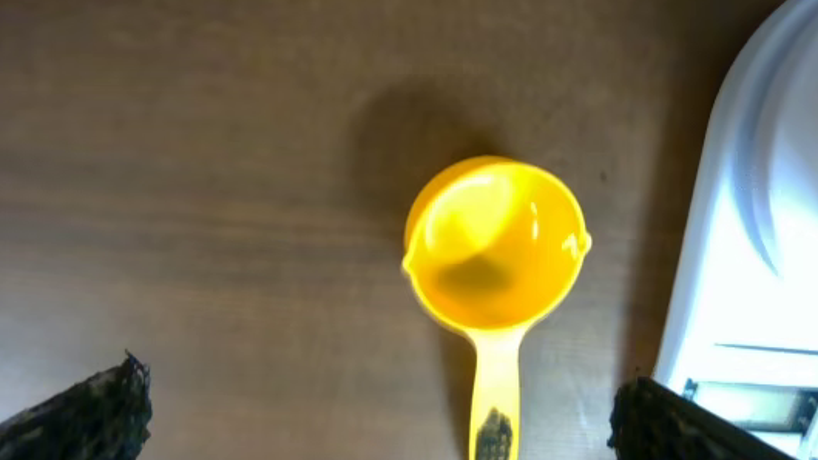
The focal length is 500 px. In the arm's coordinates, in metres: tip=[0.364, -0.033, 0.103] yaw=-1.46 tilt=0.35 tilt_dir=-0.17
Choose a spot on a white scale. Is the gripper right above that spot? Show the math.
White scale: at (770, 351)
Going straight down, the gripper lands at: (359, 271)
Gap right in the image ≈ 0.171 m
Gap up in the image ≈ -0.032 m
Image right, in the arm's axes = (cos(yaw), sin(yaw)) = (cos(-1.46), sin(-1.46)) = (0.111, -0.994)
Image up, in the arm's axes = (-sin(yaw), cos(yaw)) = (0.994, 0.111)
Move = gap right * image right + gap up * image up = 0.171 * (0.111, -0.994) + (-0.032) * (0.994, 0.111) = (-0.013, -0.174) m
Target = tip + move = (0.364, -0.033) + (-0.013, -0.174) = (0.351, -0.207) m
Length of the move = sqrt((-0.013)^2 + (-0.174)^2) = 0.174 m
Lined up (within 0.02 m)? 0.174 >= 0.02, so no
